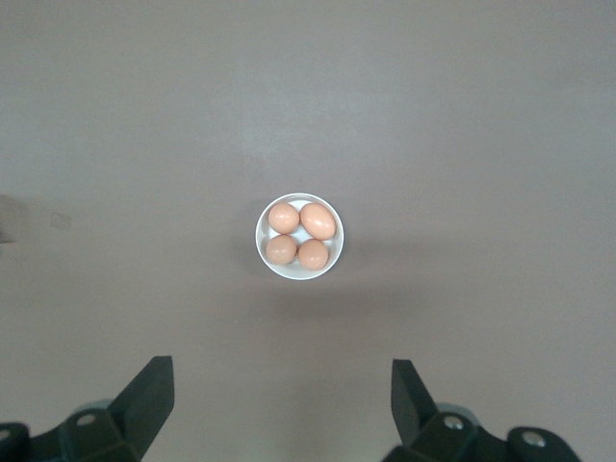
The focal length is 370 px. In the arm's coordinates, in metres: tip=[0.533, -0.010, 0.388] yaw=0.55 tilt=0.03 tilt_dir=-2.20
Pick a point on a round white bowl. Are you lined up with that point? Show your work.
Round white bowl: pixel (266, 252)
Spot straight below the gripper: (308, 242)
Error right in the image ≈ -0.058 m
Error up in the image ≈ -0.012 m
Image right, in the arm's axes = (cos(yaw), sin(yaw)) = (cos(0.55), sin(0.55)) = (0.853, 0.523)
Image up, in the arm's axes = (-sin(yaw), cos(yaw)) = (-0.523, 0.853)
Move = error right × image right + error up × image up = -0.058 × (0.853, 0.523) + (-0.012) × (-0.523, 0.853) = (-0.043, -0.041) m
Target = tip + move = (0.533, -0.010) + (-0.043, -0.041) = (0.490, -0.051) m
Distance to move = √((-0.043)² + (-0.041)²) = 0.059 m
Lined up (within 0.02 m)? 0.059 ≥ 0.02, so no
